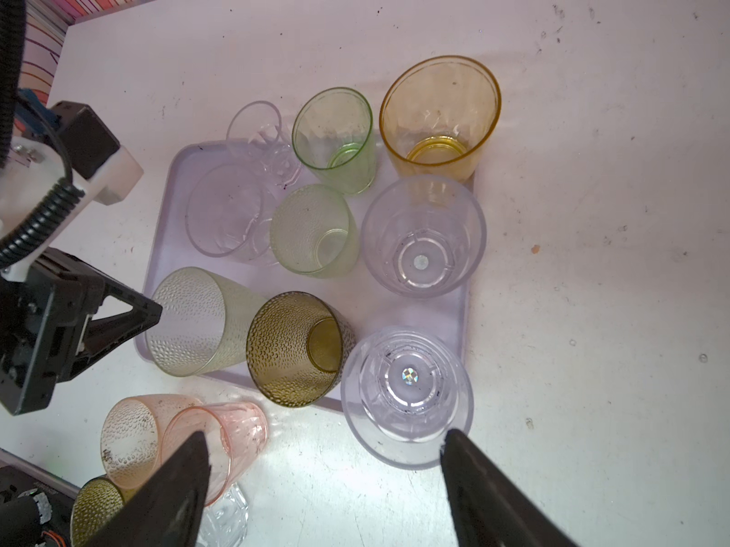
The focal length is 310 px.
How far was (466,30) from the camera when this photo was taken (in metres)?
0.34

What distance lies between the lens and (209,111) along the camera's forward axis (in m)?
0.41

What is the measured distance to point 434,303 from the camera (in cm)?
29.8

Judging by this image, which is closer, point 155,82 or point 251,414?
point 251,414

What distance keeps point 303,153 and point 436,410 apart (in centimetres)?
24.3

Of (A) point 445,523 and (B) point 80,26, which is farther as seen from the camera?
(B) point 80,26

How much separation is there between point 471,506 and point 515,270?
0.24m

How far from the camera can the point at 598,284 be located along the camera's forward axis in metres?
0.28

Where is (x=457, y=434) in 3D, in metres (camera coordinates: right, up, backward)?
(0.025, -0.043, -0.093)

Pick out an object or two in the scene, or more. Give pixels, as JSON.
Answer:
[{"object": "dark olive glass", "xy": [294, 350]}, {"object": "clear glass", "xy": [407, 379]}]

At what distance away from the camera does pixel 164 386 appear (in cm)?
34.6

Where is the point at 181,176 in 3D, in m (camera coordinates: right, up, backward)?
(-0.254, 0.126, -0.391)

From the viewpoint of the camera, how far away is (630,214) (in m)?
0.28

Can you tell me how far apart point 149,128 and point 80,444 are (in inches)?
16.82

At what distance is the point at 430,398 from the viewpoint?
0.917ft

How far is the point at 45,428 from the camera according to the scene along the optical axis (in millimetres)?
371

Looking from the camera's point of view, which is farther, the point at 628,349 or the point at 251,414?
the point at 251,414

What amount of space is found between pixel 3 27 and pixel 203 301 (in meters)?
0.17
